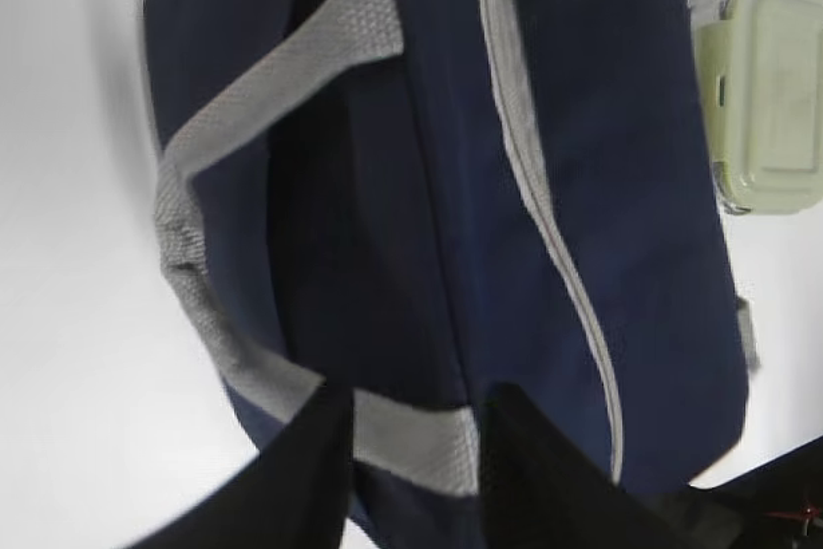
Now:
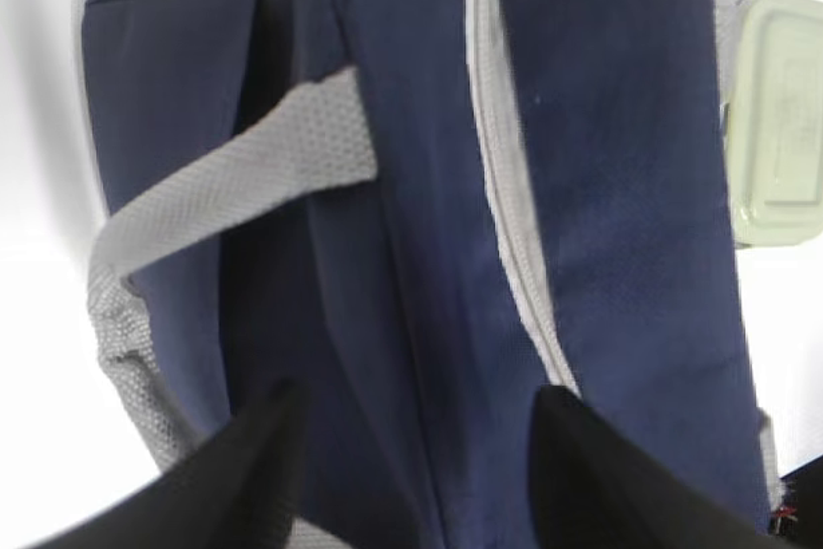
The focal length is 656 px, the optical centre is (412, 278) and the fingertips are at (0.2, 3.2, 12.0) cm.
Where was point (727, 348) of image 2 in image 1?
[705, 227]
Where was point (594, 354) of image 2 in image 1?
[588, 232]
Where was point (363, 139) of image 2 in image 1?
[393, 20]
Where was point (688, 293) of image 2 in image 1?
[671, 177]
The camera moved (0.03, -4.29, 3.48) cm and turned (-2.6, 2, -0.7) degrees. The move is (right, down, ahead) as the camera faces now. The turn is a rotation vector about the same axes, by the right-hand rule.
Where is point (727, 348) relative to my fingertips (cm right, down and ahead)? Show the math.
In image 1: (705, 227)
Lens distortion: small
Corrected for the turn = (705, 227) rotated by (2.6, -2, 0.7) degrees = (680, 201)
Parallax in y = 201 − 348 = -147 px
Pixels from centre = 201 − 278 = -77 px
Depth = (focal length × move down − pixels from centre × move ahead) ÷ parallax = (656 × (-4.29) − (-77) × 3.48) ÷ (-147) = (-2814.24 − (-267.96)) ÷ (-147) = -2546.28 ÷ (-147) = 17.3 cm
Right of the camera = (x − centre x) × depth ÷ focal length = (727 − 412) × 17.3 ÷ 656 = 8.3 cm
Down from the camera = (y − centre y) × depth ÷ focal length = (348 − 278) × 17.3 ÷ 656 = 1.8 cm
Offset = (right, down, depth) − fingertips = (8.3, 1.8, 17.3) − (0.2, 3.2, 12.0) = (8.1, -1.4, 5.3) cm
Would closing now pinch that exact spot? no
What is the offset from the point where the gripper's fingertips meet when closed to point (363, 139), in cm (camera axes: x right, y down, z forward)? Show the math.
In image 1: (393, 20)
Lens distortion: small
Corrected for the turn = (393, 20) rotated by (2.6, -2, 0.7) degrees = (373, -16)
Parallax in y = -16 − 139 = -155 px
Pixels from centre = -16 − 278 = -294 px
Depth = (focal length × move down − pixels from centre × move ahead) ÷ parallax = (656 × (-4.29) − (-294) × 3.48) ÷ (-155) = (-2814.24 − (-1023.12)) ÷ (-155) = -1791.12 ÷ (-155) = 11.6 cm
Right of the camera = (x − centre x) × depth ÷ focal length = (363 − 412) × 11.6 ÷ 656 = -0.9 cm
Down from the camera = (y − centre y) × depth ÷ focal length = (139 − 278) × 11.6 ÷ 656 = -2.5 cm
Offset = (right, down, depth) − fingertips = (-0.9, -2.5, 11.6) − (0.2, 3.2, 12.0) = (-1.1, -5.7, -0.4) cm
Would closing now pinch that exact spot? no
